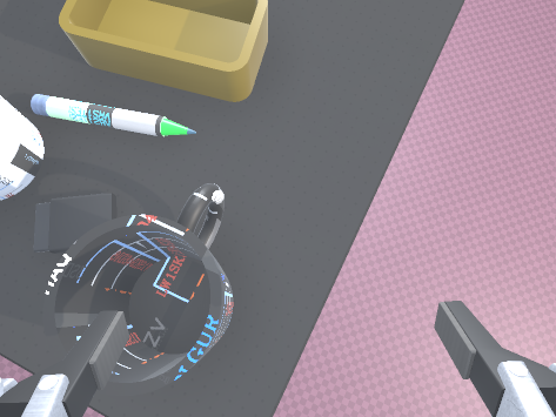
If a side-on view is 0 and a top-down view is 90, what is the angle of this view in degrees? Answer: 74 deg
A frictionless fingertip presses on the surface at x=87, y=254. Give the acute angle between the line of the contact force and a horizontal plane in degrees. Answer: 2 deg
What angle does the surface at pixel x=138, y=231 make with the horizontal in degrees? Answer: 88 deg
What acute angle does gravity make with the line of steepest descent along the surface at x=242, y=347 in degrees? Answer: 90 deg
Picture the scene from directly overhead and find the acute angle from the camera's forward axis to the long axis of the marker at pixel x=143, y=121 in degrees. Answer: 83 deg
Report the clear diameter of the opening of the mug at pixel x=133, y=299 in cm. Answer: 7 centimetres
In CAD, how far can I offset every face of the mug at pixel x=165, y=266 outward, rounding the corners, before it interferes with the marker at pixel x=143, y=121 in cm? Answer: 7 centimetres
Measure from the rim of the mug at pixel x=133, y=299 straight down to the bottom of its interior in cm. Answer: 8 centimetres
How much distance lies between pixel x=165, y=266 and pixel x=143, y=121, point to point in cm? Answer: 10 centimetres
